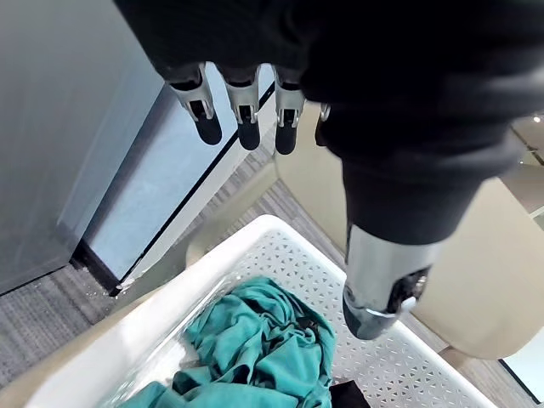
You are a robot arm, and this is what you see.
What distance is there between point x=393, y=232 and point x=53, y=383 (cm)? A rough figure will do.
~13 cm.
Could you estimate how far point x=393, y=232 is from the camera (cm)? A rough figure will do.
~7 cm.
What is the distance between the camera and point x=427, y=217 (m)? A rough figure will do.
~0.06 m.
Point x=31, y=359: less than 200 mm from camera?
No.
